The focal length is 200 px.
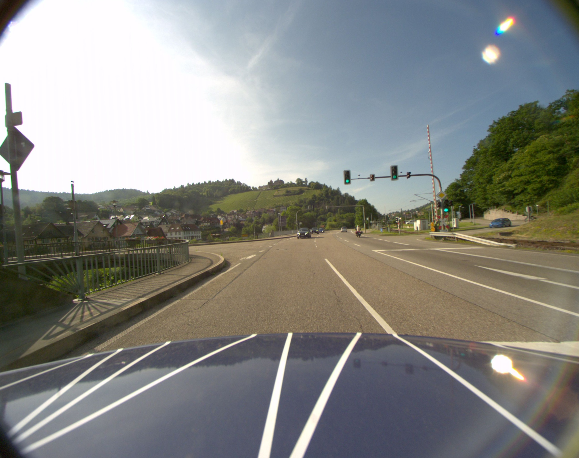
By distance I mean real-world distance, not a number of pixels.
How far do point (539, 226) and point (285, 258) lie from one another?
2856 centimetres

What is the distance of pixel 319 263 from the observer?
421 inches

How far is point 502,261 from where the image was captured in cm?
966

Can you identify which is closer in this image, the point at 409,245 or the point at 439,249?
the point at 439,249

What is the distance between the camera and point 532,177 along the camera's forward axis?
150 ft

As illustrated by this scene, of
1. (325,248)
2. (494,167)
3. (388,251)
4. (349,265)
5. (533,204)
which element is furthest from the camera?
(494,167)

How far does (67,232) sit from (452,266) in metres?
86.5

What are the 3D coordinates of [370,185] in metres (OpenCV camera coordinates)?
(7.37, -4.24, 18.73)

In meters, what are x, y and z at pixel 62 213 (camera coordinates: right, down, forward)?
(-13.94, -1.07, 12.43)

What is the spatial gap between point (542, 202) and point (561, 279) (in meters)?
58.5

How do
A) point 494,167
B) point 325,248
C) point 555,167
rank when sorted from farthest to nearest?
point 494,167 > point 555,167 > point 325,248

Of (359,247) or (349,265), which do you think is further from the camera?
(359,247)

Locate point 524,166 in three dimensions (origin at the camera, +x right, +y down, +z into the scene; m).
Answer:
(51.44, -14.14, 44.74)

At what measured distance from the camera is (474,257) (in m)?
10.9

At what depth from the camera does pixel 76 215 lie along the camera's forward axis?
1320cm

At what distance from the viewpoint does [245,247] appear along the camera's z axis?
18867mm

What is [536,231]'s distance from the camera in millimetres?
20963

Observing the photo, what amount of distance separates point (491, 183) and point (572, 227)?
55200 millimetres

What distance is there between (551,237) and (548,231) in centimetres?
176

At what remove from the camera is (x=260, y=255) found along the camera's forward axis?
13056 mm

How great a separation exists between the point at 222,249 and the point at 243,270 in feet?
33.9

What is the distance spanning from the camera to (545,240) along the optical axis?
18613 millimetres

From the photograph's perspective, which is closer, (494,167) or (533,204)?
(533,204)
